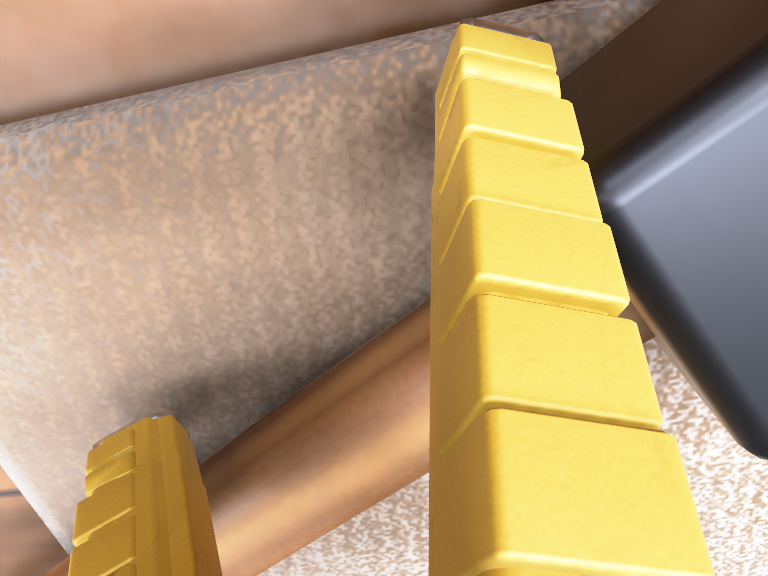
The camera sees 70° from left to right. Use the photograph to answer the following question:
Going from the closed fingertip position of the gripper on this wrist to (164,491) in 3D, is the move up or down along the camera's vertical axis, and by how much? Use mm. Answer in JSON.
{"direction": "down", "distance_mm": 24}

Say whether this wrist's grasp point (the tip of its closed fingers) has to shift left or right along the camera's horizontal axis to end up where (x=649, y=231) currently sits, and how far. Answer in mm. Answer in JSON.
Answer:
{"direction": "right", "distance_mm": 35}

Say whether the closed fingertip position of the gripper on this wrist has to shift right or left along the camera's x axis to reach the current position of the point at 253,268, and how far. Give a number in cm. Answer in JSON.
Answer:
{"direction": "left", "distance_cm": 3.6}

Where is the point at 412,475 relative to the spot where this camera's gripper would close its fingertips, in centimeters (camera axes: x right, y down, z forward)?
(0.3, 2.6, -0.9)

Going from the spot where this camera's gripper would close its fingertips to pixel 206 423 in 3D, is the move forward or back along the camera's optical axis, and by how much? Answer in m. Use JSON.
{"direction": "forward", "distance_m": 0.020}

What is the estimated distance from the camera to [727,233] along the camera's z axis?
3.14 inches

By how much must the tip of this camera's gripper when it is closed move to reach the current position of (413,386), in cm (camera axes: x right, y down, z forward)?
(0.3, 0.3, -2.1)

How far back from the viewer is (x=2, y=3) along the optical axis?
0.138 m

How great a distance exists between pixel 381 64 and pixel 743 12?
0.221 feet

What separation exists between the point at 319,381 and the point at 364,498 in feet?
0.102

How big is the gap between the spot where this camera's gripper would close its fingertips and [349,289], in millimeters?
22

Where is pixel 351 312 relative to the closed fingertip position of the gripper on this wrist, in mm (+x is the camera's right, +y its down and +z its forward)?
(-12, -12, 3)

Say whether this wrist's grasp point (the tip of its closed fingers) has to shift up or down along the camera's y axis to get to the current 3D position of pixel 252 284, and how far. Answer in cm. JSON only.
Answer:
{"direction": "up", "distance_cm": 1.9}

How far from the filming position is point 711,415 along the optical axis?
0.164 m

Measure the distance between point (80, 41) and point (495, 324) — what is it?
144 mm

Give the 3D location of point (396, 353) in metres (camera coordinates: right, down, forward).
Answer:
(0.003, 0.015, 0.126)

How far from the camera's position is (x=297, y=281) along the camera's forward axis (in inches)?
5.44

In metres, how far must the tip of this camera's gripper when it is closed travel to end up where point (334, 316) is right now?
0.020

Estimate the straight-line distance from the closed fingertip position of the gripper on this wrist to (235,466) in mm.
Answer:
51

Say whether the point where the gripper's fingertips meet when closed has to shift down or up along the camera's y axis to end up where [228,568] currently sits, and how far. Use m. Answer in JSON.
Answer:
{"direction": "down", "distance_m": 0.056}
